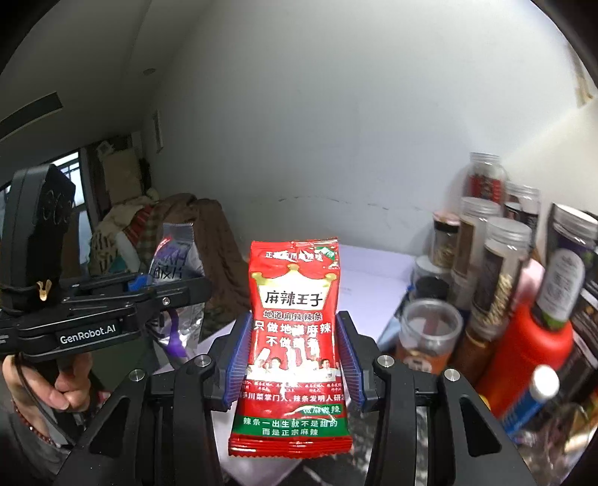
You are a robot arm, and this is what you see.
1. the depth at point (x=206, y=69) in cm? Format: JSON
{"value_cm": 74.6}
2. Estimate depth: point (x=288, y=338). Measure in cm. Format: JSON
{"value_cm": 10.9}
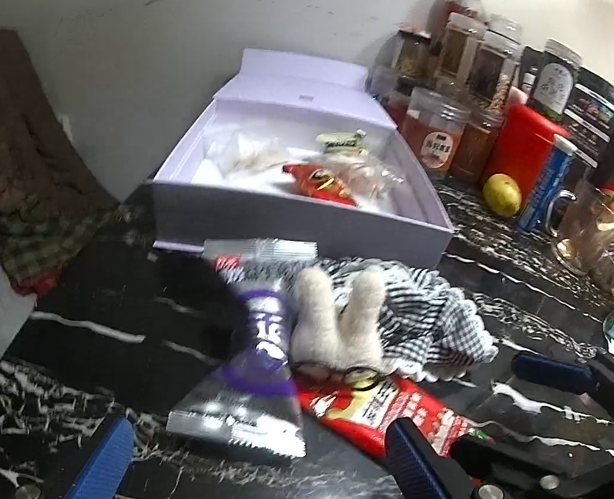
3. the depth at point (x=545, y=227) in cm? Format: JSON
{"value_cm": 42.0}
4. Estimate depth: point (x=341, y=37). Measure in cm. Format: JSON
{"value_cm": 58.5}
